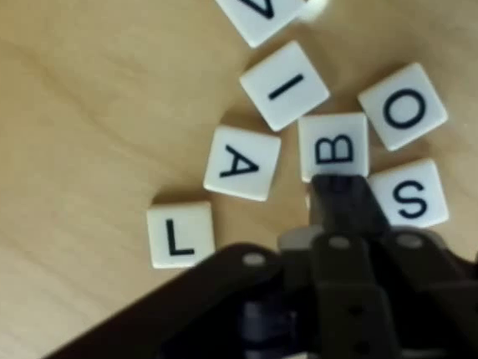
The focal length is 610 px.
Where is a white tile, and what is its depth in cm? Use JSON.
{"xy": [282, 84], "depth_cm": 16.6}
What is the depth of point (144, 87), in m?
0.172
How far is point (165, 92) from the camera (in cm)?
17.2
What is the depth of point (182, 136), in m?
0.174
